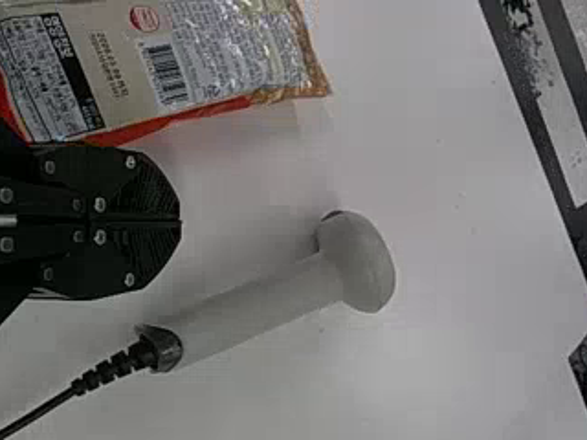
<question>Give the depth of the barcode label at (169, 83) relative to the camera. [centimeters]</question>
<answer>about 22.5cm</answer>
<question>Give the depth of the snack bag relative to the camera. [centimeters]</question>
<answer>about 20.4cm</answer>
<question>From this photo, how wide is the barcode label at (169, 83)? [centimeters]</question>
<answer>about 1.8cm</answer>
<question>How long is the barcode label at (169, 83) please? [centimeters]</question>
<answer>about 3.5cm</answer>
